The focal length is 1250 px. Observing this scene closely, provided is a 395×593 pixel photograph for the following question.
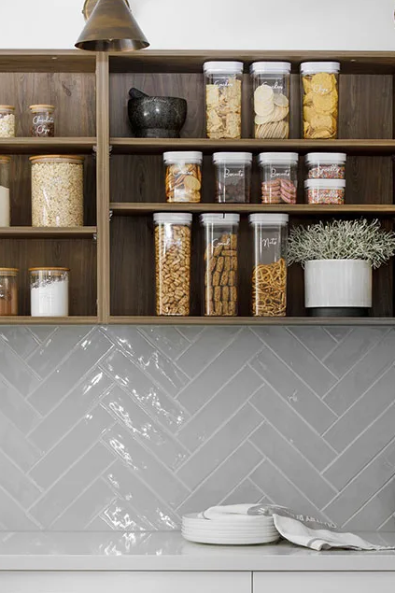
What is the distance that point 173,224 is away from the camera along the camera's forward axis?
12.2 ft

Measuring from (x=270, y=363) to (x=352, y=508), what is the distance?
0.53m

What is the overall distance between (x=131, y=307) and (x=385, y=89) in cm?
104

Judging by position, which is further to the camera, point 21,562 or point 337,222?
point 337,222

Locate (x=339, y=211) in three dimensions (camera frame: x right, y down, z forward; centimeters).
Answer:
(41, -24, 377)

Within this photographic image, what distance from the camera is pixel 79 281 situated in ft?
12.9

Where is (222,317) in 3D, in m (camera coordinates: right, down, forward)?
(0.07, 0.06, 3.70)

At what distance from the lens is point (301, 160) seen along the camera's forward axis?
398 cm

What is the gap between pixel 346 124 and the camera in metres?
4.04

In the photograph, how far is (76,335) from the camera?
394 cm

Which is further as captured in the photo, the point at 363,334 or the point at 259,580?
the point at 363,334

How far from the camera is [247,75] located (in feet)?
13.1

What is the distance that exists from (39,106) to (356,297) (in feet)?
3.56

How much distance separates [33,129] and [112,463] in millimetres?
1056

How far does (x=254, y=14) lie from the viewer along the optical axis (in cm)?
386

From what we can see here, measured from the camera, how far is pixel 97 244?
12.2 feet

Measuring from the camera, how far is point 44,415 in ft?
12.8

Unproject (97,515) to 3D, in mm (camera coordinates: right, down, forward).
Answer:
(-312, 686, 3878)

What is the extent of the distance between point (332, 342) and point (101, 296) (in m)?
0.80

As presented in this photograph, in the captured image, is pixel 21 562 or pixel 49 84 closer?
pixel 21 562

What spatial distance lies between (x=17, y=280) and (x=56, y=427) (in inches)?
18.7
